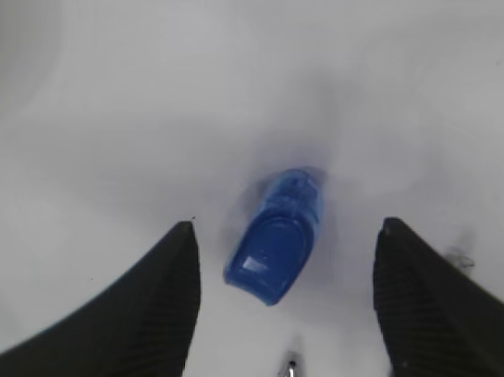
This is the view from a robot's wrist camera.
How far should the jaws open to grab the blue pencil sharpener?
19 mm
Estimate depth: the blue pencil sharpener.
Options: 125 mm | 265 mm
125 mm
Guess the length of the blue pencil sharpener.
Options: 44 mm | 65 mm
44 mm
